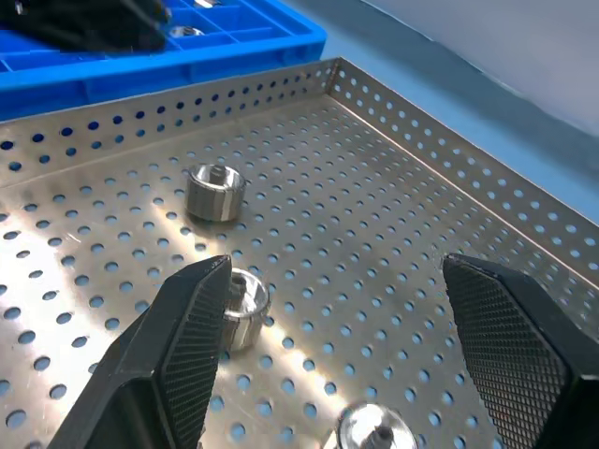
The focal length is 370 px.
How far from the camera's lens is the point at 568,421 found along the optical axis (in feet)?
0.195

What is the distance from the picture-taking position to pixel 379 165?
0.339 meters

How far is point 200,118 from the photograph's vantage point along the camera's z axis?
0.300 metres

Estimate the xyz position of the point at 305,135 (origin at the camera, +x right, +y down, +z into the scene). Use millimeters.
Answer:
(9, -82, 341)

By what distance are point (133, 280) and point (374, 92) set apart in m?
0.286

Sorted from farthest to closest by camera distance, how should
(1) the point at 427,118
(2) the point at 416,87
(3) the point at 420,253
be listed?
(2) the point at 416,87 → (1) the point at 427,118 → (3) the point at 420,253

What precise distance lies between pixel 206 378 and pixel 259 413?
0.108m

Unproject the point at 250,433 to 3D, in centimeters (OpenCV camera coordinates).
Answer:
(-2.0, 9.4, 16.4)

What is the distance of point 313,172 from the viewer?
1.006 feet

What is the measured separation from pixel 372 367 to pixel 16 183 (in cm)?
23.9

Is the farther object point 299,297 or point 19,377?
point 299,297

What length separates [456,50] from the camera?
0.542m

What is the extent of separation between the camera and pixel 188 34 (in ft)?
1.148

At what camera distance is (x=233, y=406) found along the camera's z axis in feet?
0.558

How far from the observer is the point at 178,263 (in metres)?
0.217

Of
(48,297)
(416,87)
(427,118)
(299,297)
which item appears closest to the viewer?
(48,297)

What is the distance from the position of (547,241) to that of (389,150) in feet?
0.517

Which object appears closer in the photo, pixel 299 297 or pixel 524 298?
pixel 524 298

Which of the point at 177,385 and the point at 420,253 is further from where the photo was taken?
the point at 420,253

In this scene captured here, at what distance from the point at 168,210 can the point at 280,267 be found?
8.2 cm

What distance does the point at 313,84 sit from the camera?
37.7 cm

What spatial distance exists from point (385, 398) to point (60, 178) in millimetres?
237

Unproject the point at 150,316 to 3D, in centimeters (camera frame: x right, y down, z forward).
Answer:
(-2.7, 1.7, 6.9)
